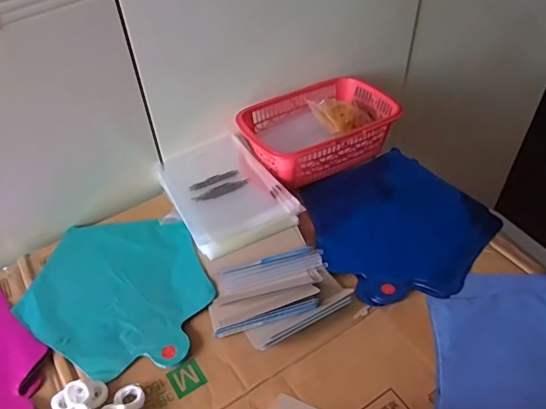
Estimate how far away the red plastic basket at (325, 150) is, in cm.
69.5
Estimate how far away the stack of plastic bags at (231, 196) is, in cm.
64.0
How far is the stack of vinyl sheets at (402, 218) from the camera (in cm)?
61.0
